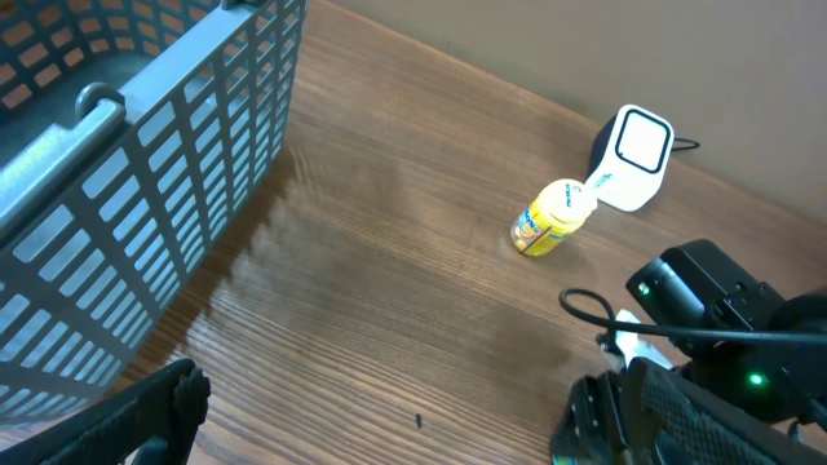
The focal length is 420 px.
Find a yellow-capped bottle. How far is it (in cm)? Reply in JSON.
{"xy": [558, 212], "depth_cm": 44.6}
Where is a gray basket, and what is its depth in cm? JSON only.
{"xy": [138, 167], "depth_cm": 21.9}
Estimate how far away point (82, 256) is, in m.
0.209
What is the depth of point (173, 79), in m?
0.189
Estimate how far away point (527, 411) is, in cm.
43.2
